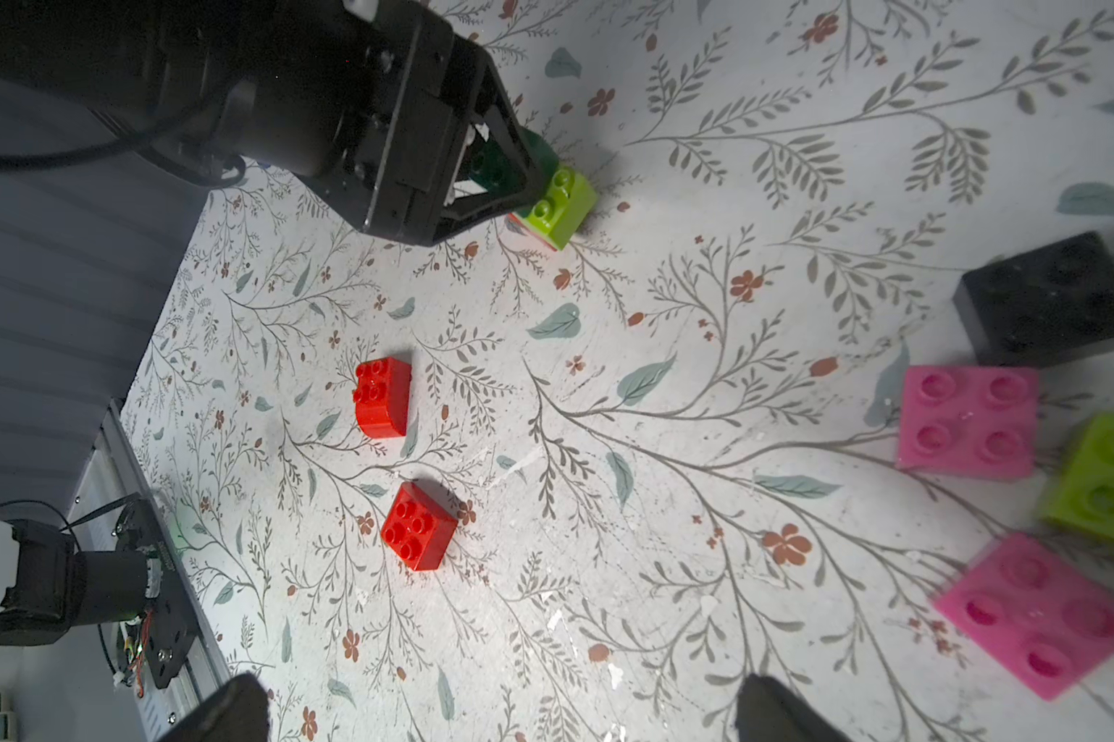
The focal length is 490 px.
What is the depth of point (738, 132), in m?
0.233
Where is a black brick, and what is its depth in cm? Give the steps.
Location: (1048, 297)
Endpoints: (1029, 250), (1065, 362)
Apparent size = √((1065 − 1029)² + (362 − 250)²) = 118 px
Real size ≈ 3.4 cm
Distance = focal length × real size / apparent size = 490 × 3.4 / 118 = 14.1 cm
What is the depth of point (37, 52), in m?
0.130
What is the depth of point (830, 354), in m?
0.195
